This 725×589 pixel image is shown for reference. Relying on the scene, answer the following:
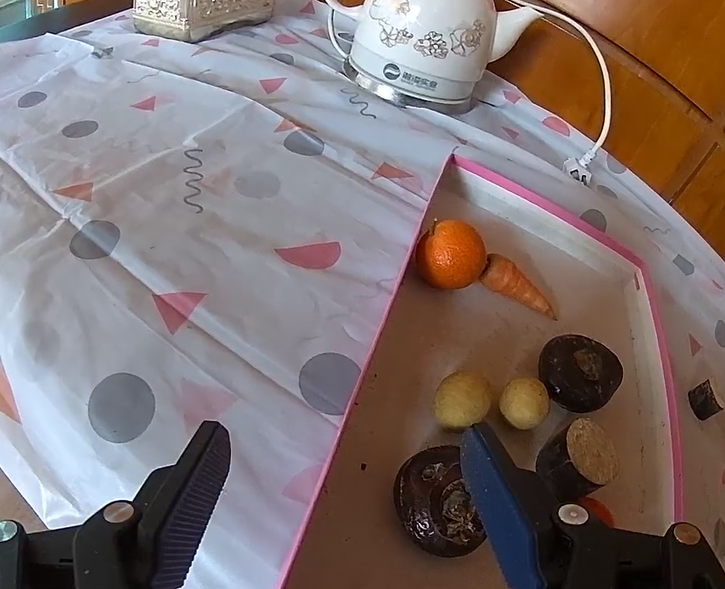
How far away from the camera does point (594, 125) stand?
18.02 inches

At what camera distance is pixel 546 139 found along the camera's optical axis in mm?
468

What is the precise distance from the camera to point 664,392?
0.701 feet

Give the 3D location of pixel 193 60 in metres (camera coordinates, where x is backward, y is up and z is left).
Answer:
(-0.372, 0.251, 0.174)

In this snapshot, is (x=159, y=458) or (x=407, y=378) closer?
(x=159, y=458)

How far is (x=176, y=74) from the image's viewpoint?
0.350 meters

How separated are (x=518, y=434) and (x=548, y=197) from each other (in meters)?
0.233

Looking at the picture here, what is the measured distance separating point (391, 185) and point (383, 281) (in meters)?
0.099

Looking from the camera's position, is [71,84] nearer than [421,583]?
No

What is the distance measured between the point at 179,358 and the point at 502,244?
0.224 metres

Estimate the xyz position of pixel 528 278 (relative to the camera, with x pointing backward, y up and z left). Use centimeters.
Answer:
(-27.5, 1.2, -11.4)

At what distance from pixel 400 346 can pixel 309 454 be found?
7.2cm

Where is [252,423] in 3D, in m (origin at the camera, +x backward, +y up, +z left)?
(-0.164, -0.053, 0.045)

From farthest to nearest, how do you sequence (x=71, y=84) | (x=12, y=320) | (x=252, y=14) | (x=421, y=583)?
1. (x=252, y=14)
2. (x=71, y=84)
3. (x=12, y=320)
4. (x=421, y=583)

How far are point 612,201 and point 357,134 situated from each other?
31.1cm

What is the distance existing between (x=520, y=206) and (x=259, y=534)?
0.281 m

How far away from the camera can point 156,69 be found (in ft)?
1.121

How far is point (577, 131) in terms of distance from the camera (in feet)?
1.491

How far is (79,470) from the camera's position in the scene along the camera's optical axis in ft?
0.452

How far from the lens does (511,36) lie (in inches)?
14.82

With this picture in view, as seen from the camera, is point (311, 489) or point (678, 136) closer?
point (311, 489)

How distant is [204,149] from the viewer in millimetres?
275

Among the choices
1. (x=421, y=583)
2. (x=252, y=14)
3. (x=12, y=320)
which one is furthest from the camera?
(x=252, y=14)
